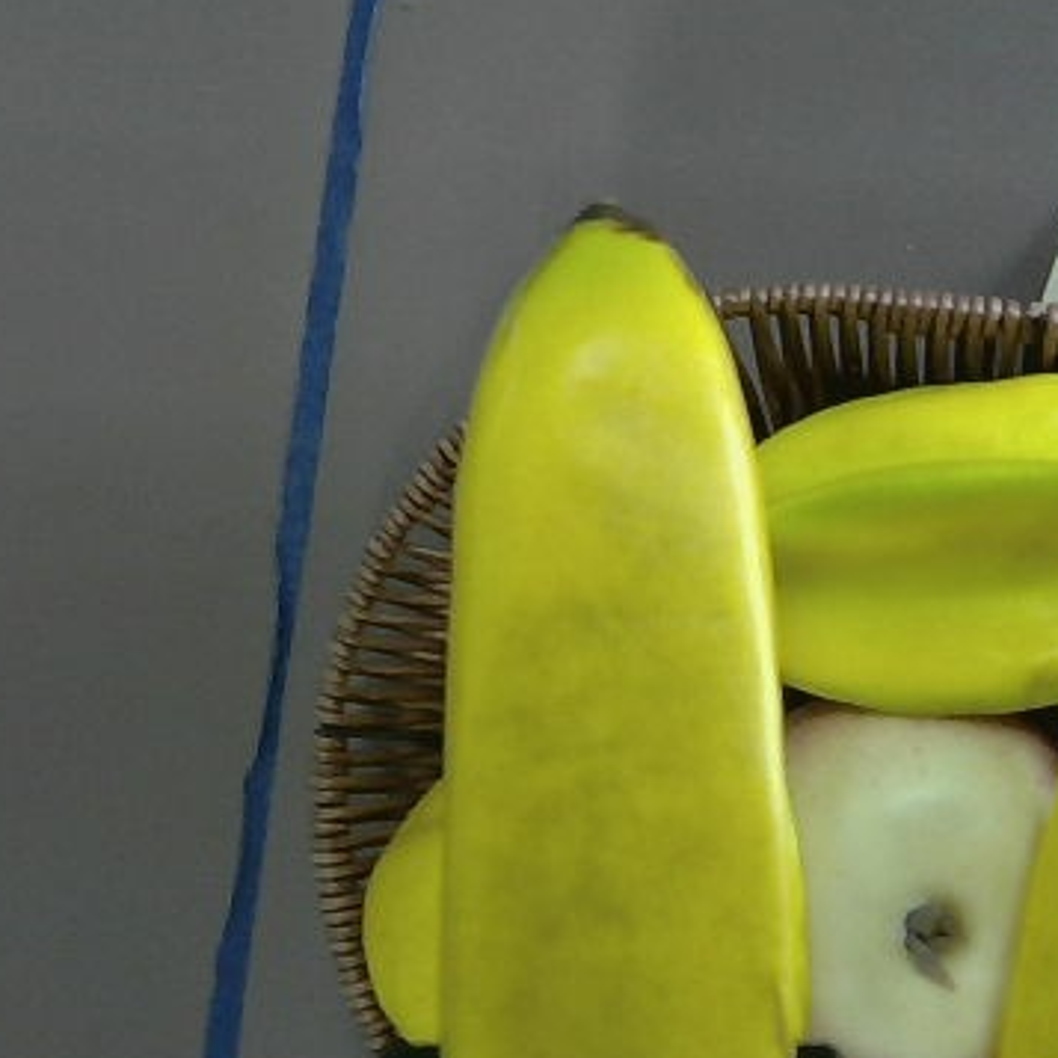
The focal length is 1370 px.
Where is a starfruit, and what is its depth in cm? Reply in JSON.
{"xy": [955, 543], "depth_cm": 26.6}
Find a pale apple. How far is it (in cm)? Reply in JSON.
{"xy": [911, 896], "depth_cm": 25.4}
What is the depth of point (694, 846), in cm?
13.1
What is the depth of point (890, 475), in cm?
27.0
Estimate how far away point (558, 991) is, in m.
0.129
